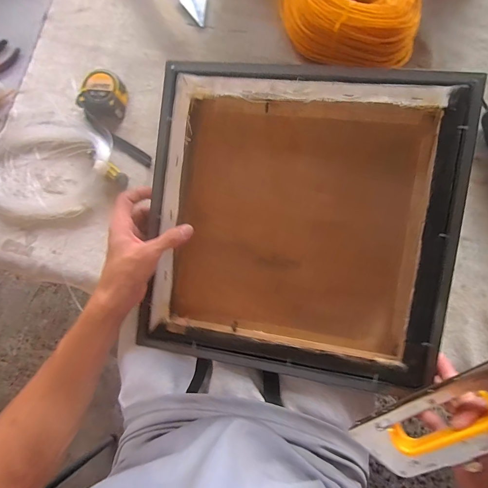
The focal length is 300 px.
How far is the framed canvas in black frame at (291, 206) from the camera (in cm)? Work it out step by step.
Opposite edges: (148, 226), (462, 226)
Actual span ≈ 35.3 cm
Span in pixels = 462 − 148 = 314 px
Depth = focal length × actual span / span in pixels = 300 × 35.3 / 314 = 33.7 cm
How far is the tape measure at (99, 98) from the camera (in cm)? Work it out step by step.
Opposite edges: (76, 96), (128, 96)
Actual span ≈ 8.4 cm
Span in pixels = 128 − 76 = 52 px
Depth = focal length × actual span / span in pixels = 300 × 8.4 / 52 = 48.5 cm
